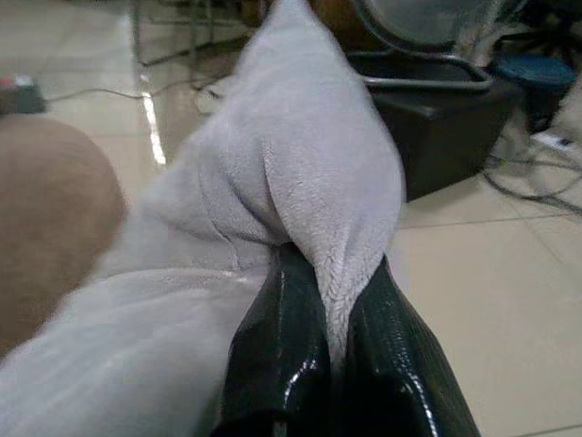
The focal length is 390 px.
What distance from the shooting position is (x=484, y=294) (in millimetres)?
936

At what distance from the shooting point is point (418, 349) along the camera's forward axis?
0.191 feet

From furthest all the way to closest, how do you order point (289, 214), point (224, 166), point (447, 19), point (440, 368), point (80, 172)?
point (447, 19)
point (80, 172)
point (224, 166)
point (289, 214)
point (440, 368)

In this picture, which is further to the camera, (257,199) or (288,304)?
(257,199)

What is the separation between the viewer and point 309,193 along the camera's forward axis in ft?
0.267

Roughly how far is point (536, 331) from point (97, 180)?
0.968 metres

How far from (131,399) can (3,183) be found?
24.14 inches

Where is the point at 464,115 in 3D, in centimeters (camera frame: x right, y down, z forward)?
(43.8, -25.9, 97.1)

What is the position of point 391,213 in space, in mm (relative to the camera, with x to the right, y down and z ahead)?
(21, -1, 81)

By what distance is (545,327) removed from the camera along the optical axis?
89.2 cm

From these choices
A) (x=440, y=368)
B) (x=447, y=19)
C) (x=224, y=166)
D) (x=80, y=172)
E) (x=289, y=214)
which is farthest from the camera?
(x=447, y=19)

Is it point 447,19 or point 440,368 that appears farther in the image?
point 447,19

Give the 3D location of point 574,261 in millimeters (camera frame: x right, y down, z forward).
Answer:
(769, 118, 1039)

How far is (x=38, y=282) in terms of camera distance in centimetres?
46.1

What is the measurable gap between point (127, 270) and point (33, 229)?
0.471m

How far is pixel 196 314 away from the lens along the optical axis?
0.102 m

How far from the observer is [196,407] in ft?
0.243

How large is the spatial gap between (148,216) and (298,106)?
6.4cm

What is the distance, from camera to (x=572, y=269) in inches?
40.11

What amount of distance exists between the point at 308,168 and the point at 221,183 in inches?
1.40

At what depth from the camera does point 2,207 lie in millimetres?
515

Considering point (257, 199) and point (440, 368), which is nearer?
point (440, 368)
